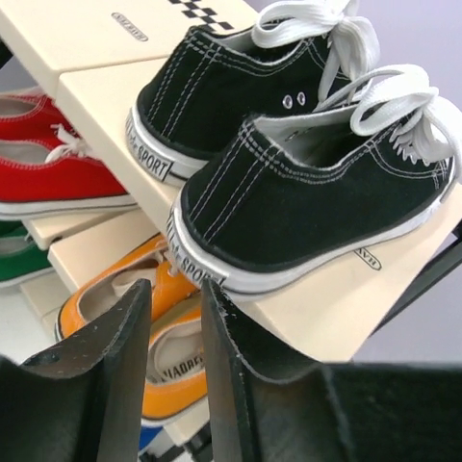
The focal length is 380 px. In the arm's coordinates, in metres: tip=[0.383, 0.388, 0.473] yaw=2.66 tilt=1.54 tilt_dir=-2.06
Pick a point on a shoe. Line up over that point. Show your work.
Shoe: pixel (312, 188)
Going straight down, the gripper lands at: (161, 306)
Gap right in the picture ≈ 0.043 m
Gap up in the picture ≈ 0.030 m
Picture right, in the arm's axes = (cos(yaw), sin(yaw)) = (cos(2.66), sin(2.66)) = (-0.886, 0.463)
Picture up, in the arm's axes = (-sin(yaw), cos(yaw)) = (-0.463, -0.886)
Move = gap right × picture right + gap up × picture up = 0.043 × (-0.886, 0.463) + 0.030 × (-0.463, -0.886) = (-0.052, -0.007) m
Target = tip + move = (0.383, 0.388) + (-0.052, -0.007) = (0.331, 0.381) m
Distance to move = √((-0.052)² + (-0.007)²) = 0.052 m
Lined up before moving (within 0.02 m)? 0.052 ≥ 0.02, so no
